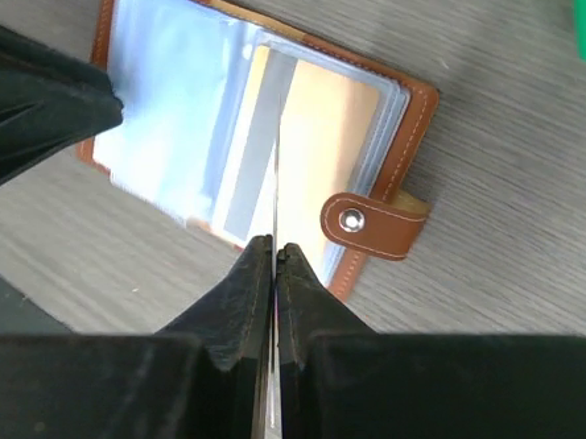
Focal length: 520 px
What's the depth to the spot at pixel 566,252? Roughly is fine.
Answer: 19 cm
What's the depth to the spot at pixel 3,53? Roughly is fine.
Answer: 18 cm
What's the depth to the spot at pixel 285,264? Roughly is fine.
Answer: 12 cm
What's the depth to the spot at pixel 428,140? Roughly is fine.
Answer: 20 cm
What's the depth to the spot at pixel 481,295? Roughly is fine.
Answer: 21 cm
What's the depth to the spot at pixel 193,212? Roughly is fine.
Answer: 24 cm
